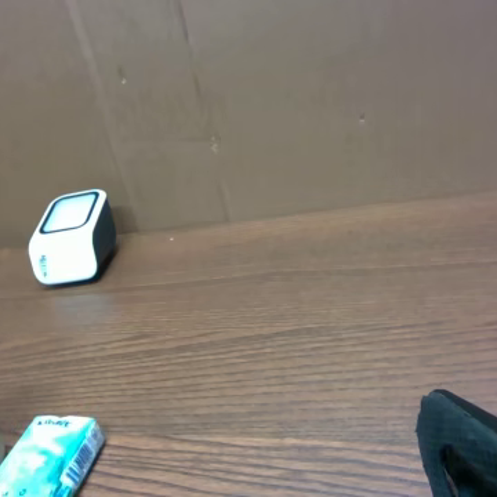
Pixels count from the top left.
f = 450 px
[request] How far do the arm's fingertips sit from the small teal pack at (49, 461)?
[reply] 25.0cm
